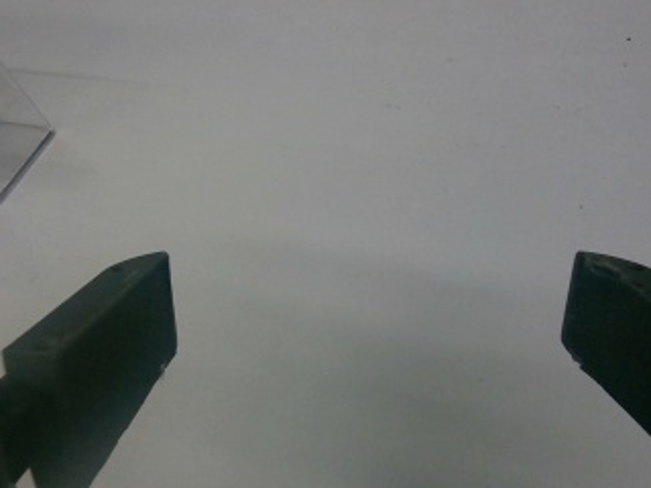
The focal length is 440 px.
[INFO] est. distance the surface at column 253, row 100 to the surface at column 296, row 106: 26 mm
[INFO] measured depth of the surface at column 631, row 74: 235 mm
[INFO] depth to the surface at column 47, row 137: 247 mm
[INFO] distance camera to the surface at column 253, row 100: 249 mm
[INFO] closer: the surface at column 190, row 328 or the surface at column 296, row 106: the surface at column 190, row 328
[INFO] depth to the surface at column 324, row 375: 163 mm
